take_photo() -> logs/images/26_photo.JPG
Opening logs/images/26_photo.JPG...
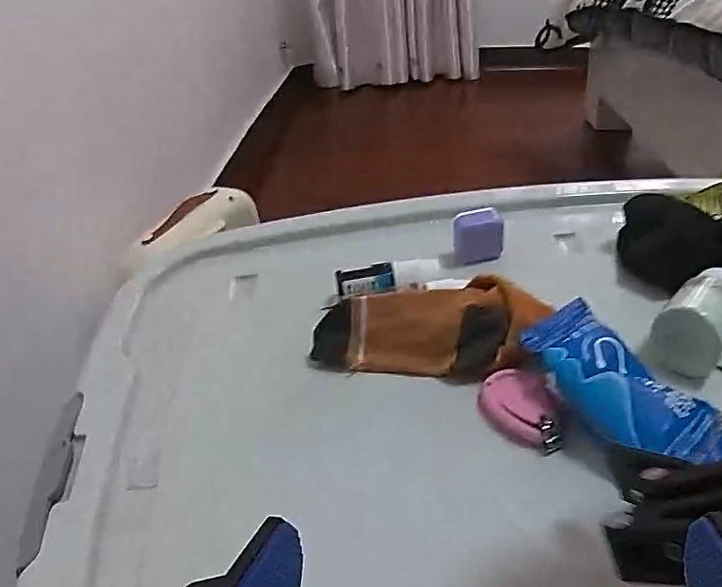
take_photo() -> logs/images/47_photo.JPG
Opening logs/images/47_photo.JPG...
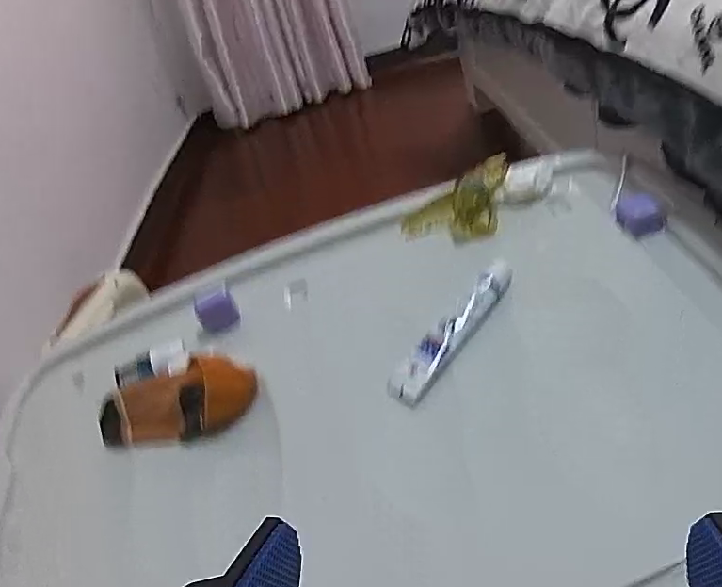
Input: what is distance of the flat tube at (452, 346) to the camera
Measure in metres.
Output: about 0.38 metres
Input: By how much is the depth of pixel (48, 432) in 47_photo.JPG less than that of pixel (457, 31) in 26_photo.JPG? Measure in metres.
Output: 1.48 metres
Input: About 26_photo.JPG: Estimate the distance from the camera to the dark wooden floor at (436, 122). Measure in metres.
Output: about 1.75 metres
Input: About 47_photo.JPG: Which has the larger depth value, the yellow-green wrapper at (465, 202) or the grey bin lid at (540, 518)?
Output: the yellow-green wrapper
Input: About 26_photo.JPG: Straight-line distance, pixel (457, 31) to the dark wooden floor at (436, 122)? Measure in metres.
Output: about 0.47 metres
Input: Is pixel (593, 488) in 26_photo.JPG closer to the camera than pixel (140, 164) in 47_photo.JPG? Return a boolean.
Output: true
